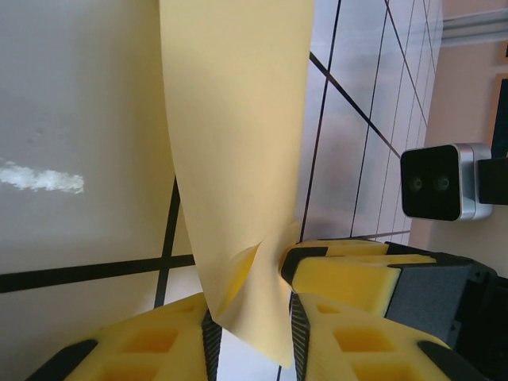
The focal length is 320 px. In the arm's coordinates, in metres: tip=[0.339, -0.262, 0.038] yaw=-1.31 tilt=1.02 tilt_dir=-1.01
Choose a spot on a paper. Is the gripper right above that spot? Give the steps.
Paper: pixel (235, 55)
Going straight down, the gripper lands at: (230, 296)
Error right in the picture ~ 0.024 m
Error up in the picture ~ 0.077 m
Picture right, in the arm's axes = (cos(yaw), sin(yaw)) = (cos(-1.31), sin(-1.31)) = (0.258, -0.966)
Picture up, in the arm's axes = (-sin(yaw), cos(yaw)) = (0.966, 0.258)
Move = error right * picture right + error up * picture up = 0.024 * (0.258, -0.966) + 0.077 * (0.966, 0.258) = (0.081, -0.003) m
New position = tip + move = (0.339, -0.262) + (0.081, -0.003) = (0.420, -0.265) m
Length of the move = sqrt(0.081**2 + (-0.003)**2) = 0.081 m
Lined up (within 0.02 m)? 0.081 >= 0.02, so no
